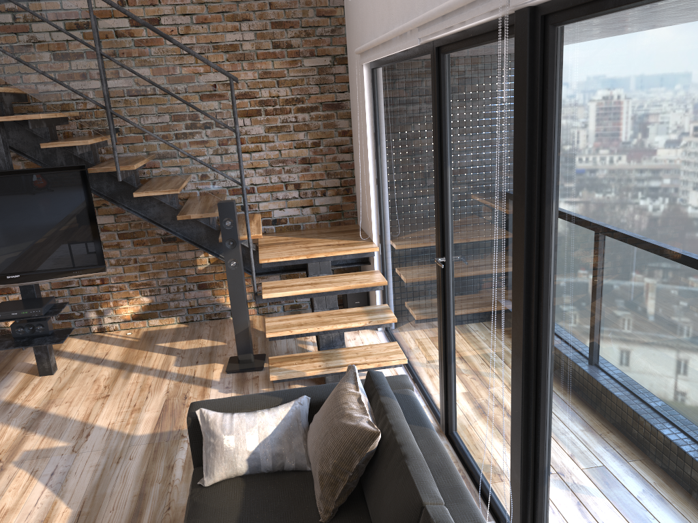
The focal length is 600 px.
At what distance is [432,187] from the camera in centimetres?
313

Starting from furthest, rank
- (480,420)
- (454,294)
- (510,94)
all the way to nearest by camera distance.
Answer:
(454,294) > (480,420) > (510,94)

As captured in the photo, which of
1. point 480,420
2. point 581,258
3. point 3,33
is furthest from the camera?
point 3,33

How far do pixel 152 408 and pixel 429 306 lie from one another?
1.89 meters

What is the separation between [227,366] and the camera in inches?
171

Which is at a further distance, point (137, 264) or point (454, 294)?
point (137, 264)

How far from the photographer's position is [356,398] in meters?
2.35

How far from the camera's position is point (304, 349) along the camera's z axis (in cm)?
460

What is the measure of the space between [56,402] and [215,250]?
1.55m

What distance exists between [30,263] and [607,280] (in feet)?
12.4

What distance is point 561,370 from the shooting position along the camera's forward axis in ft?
6.38

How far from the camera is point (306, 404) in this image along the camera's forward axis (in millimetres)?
2575

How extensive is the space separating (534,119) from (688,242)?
28.5 inches

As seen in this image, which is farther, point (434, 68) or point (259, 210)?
point (259, 210)

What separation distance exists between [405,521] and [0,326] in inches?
178

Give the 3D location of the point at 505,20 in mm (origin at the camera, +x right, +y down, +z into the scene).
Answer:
(518, -829, 2003)

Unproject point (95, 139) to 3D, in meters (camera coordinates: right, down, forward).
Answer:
(-1.74, -0.90, 4.13)

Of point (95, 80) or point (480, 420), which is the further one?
point (95, 80)

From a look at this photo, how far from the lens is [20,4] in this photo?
11.9 ft

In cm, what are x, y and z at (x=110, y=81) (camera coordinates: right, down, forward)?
(-151, -120, 384)

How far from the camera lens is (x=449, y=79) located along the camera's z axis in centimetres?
273

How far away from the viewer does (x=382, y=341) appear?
4652 mm

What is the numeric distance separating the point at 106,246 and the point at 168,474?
2536mm
